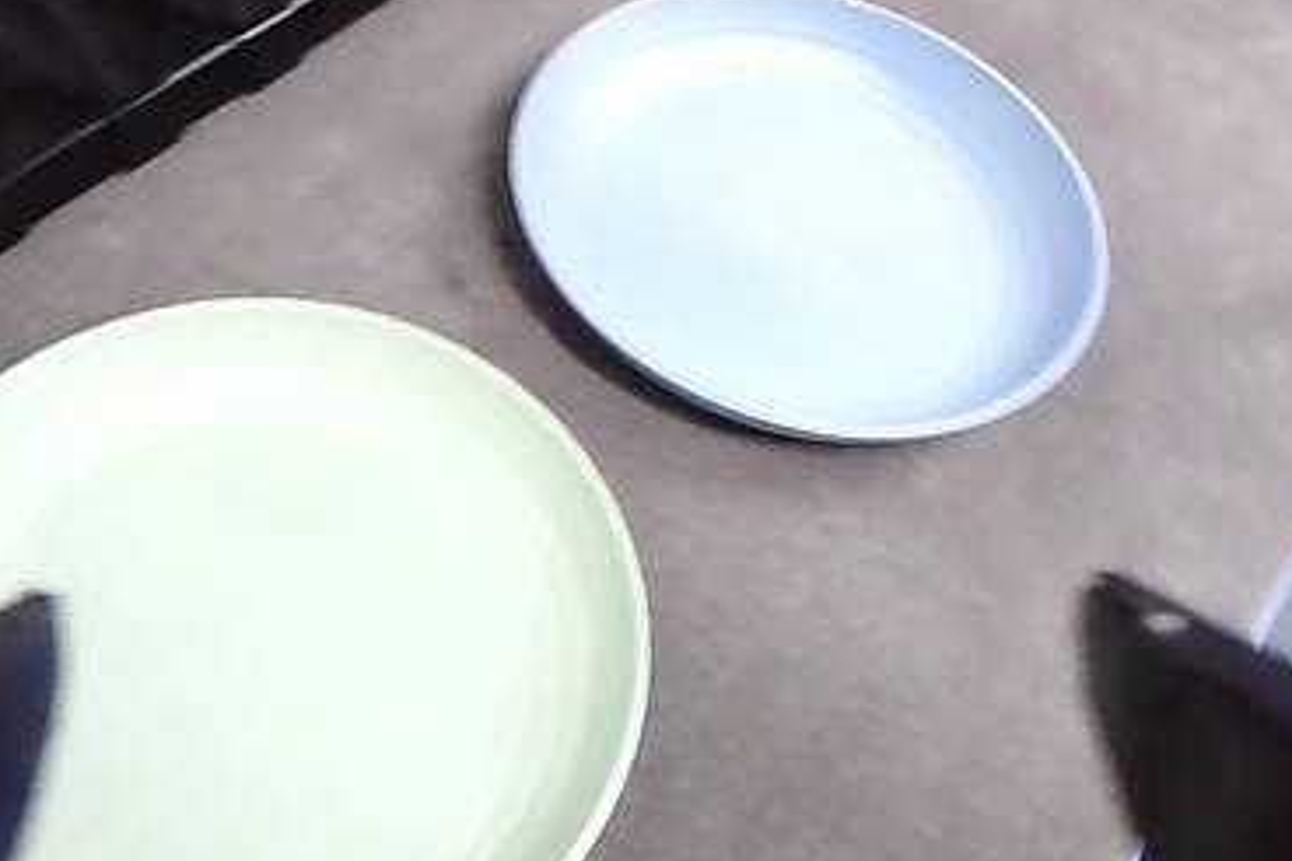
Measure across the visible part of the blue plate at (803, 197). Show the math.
Actual span ≈ 20.3 cm
Edge pixels: (510, 126), (1104, 304)
Span in pixels = √((1104 − 510)² + (304 − 126)²) = 620 px
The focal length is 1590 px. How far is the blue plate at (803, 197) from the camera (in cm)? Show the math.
Distance from the camera = focal length × actual span / span in pixels = 1590 × 20.3 / 620 = 52.1 cm
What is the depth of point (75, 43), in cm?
50.8
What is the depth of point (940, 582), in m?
0.467
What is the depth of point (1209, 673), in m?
0.112
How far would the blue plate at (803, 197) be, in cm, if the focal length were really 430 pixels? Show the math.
Distance from the camera = focal length × actual span / span in pixels = 430 × 20.3 / 620 = 14.1 cm
